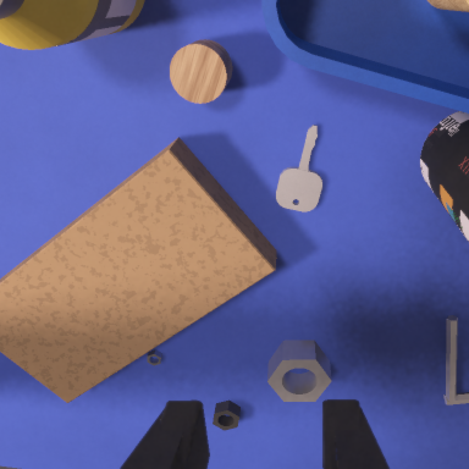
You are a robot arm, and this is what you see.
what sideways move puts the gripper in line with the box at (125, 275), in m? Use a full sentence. Laterally, the box at (125, 275) lies away from the gripper tips by 0.10 m to the left.
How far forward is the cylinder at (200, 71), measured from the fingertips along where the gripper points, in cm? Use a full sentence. Counting only the direction the gripper points, the cylinder at (200, 71) is ahead of the jaw tips by 16 cm.
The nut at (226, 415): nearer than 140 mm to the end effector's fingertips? Nope.
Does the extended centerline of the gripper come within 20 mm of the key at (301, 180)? Yep.
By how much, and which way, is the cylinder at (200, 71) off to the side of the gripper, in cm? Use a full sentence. The lateral move that lines the hand up with the cylinder at (200, 71) is 4 cm to the left.
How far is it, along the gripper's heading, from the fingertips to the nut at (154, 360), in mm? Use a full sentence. For the fingertips to be even with the nut at (154, 360), the arm must advance 190 mm.
